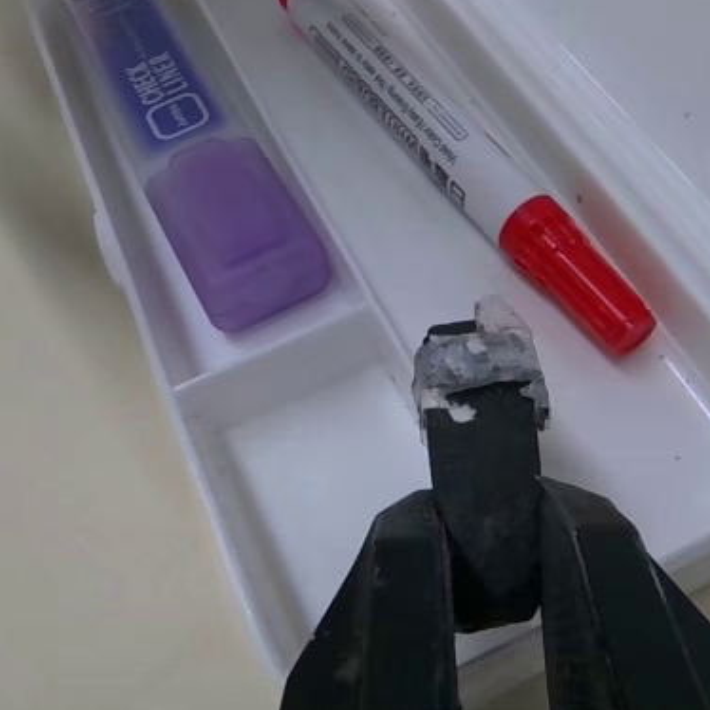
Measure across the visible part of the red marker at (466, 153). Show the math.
True size ≈ 1.4 cm
Edge pixels: (436, 184), (485, 134)
Size in pixels = √((485 − 436)² + (184 − 134)²) = 70 px
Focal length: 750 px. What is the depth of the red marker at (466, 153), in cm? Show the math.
Distance = focal length × true size / size in pixels = 750 × 1.4 / 70 = 15.0 cm
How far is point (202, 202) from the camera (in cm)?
14.3
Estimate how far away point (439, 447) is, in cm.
9.4
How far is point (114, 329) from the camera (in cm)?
16.1
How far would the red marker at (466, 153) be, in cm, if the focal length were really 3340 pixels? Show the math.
Distance = focal length × true size / size in pixels = 3340 × 1.4 / 70 = 66.8 cm
